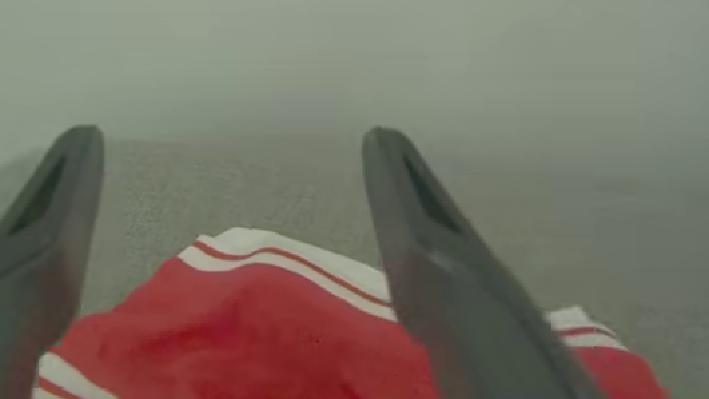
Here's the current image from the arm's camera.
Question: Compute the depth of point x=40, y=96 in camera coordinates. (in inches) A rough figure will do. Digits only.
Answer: 19

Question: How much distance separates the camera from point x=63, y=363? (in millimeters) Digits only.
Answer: 208

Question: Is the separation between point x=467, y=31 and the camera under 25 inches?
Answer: Yes.

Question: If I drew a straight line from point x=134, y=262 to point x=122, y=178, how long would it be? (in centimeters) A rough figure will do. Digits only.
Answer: 6

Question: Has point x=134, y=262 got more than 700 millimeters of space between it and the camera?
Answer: No.

